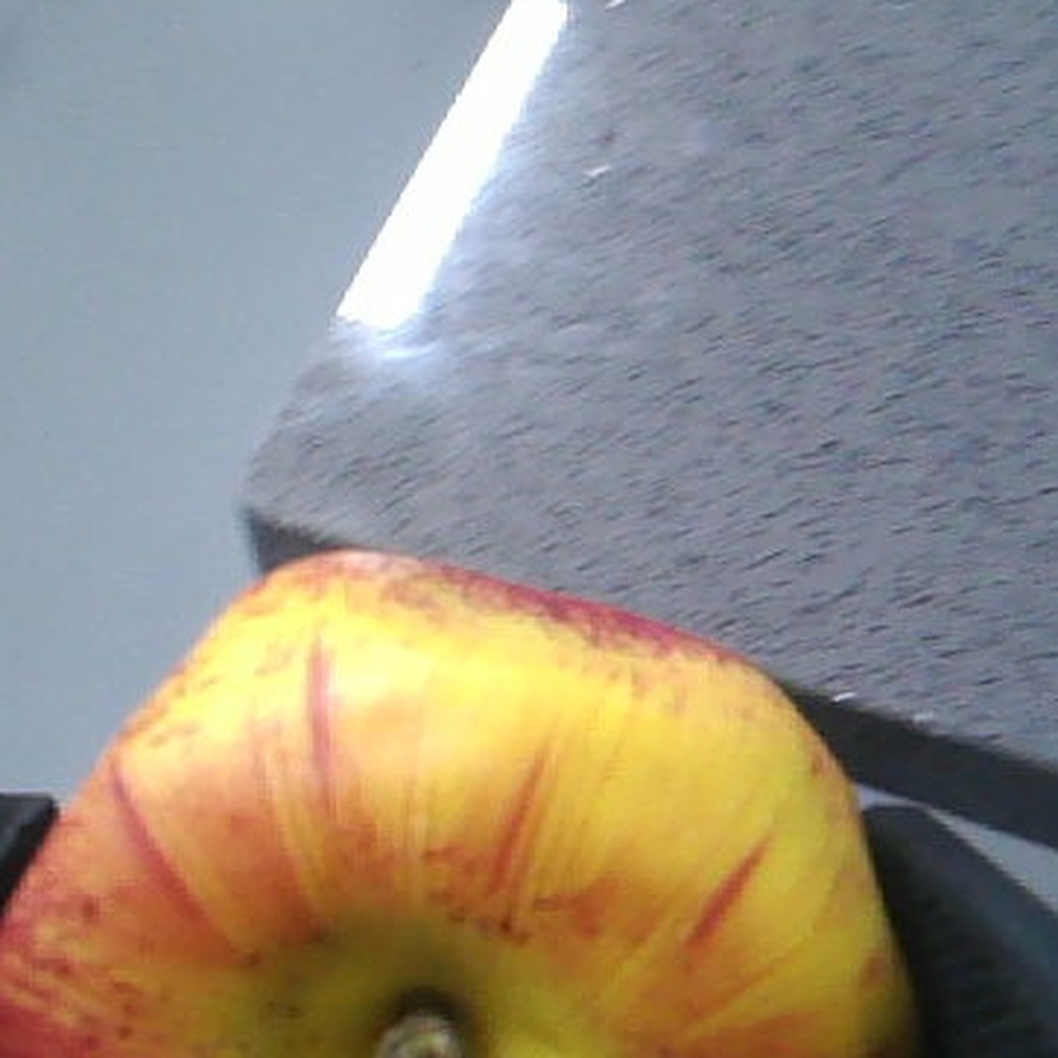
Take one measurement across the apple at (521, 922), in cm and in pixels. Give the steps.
Physical size ≈ 6.0 cm
Endpoints: (1, 922), (884, 922)
Apparent size = 884 - 1 = 883 px
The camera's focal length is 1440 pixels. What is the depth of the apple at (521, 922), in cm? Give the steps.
Depth = focal length · physical size / apparent size = 1440 · 6.0 / 883 = 9.8 cm
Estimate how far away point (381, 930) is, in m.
0.094
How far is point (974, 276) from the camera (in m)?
0.427
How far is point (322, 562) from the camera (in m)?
0.116
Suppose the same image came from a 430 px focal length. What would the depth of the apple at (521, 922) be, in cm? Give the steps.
Depth = focal length · physical size / apparent size = 430 · 6.0 / 883 = 2.9 cm
